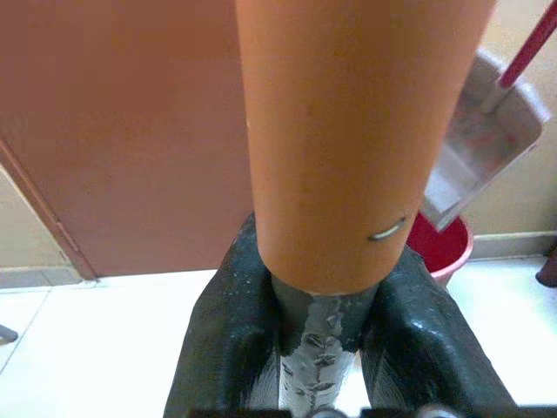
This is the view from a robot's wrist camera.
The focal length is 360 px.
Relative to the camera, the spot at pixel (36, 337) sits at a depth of 92.8 cm.
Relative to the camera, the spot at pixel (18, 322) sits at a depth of 96.8 cm.
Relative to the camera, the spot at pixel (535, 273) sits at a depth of 95.3 cm.
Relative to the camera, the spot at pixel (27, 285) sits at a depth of 105.5 cm.
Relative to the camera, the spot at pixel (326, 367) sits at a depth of 7.7 cm.
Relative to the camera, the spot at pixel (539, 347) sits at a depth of 80.7 cm.
